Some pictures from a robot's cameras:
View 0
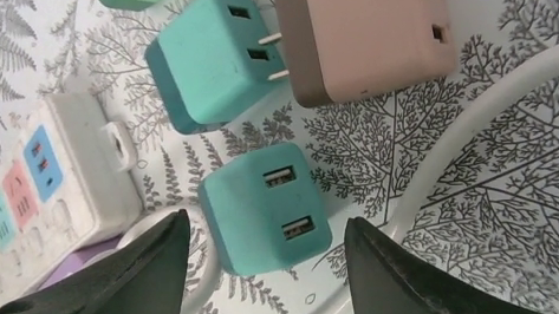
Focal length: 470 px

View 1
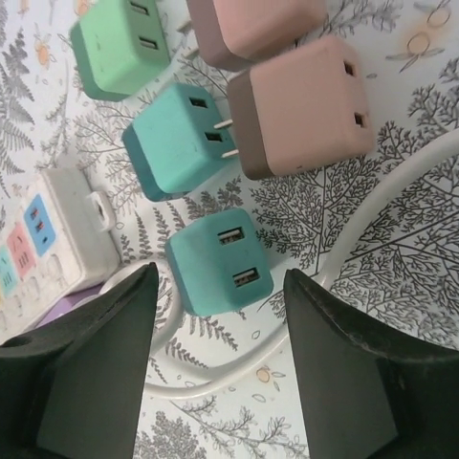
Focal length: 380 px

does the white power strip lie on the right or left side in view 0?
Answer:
left
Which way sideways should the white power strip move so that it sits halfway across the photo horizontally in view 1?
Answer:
right
